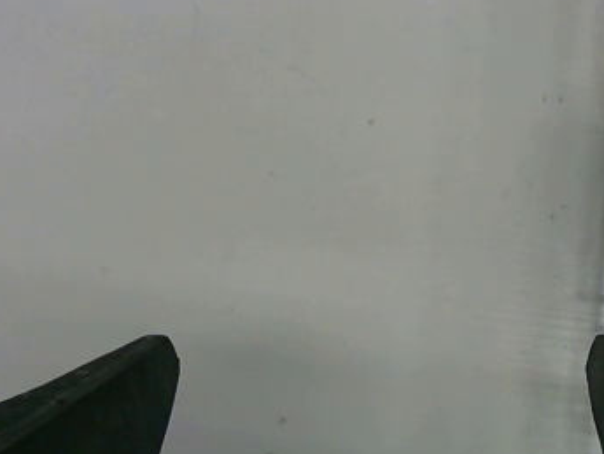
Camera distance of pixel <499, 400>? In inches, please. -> Approx. 12.1 inches
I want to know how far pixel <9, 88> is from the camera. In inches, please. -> Approx. 15.6 inches
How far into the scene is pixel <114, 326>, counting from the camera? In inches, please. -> Approx. 14.1 inches
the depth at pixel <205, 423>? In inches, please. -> Approx. 13.4 inches
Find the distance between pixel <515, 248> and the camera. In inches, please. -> Approx. 12.5 inches
